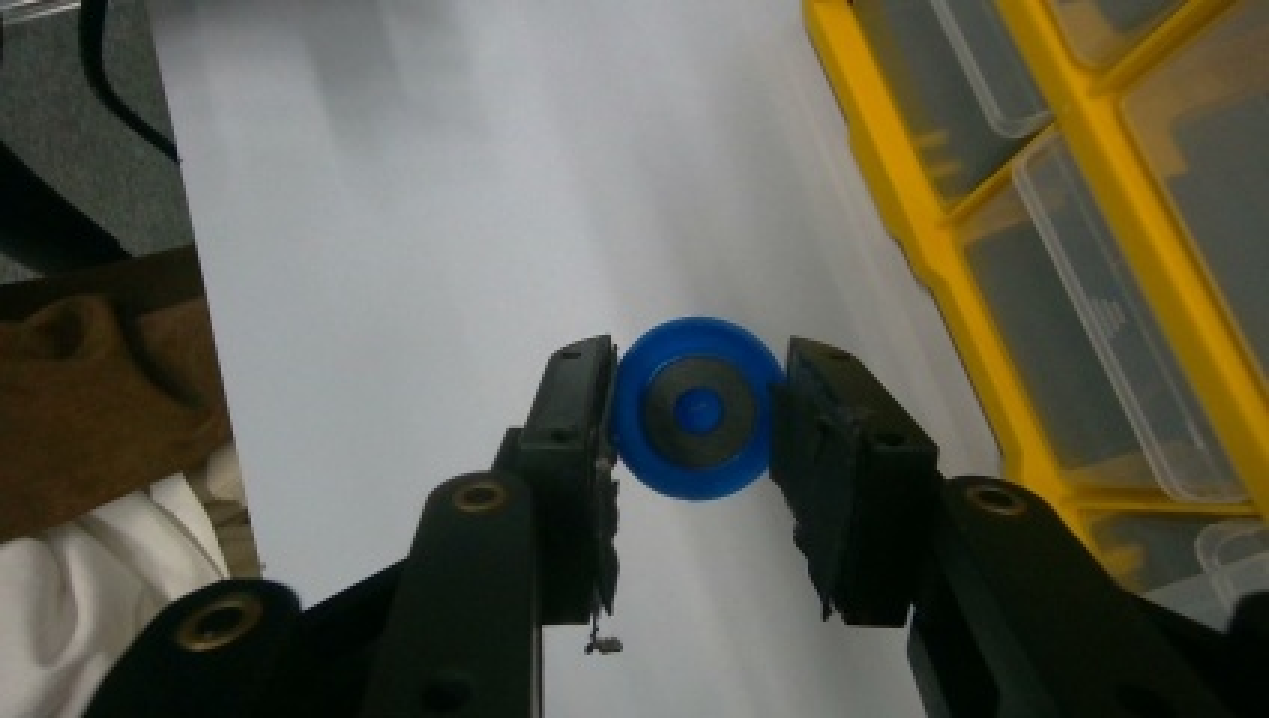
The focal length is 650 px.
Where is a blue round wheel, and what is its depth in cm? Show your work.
Location: (698, 369)
Edge pixels: (613, 394), (770, 421)
Apparent size = sqrt((770 - 613)^2 + (421 - 394)^2) = 159 px
Physical size ≈ 2.2 cm
Depth = focal length * physical size / apparent size = 650 * 2.2 / 159 = 9.0 cm
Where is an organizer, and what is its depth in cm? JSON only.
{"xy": [1072, 231], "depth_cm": 19.7}
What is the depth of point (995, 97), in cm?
20.9
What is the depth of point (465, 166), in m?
0.312
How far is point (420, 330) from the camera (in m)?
0.296
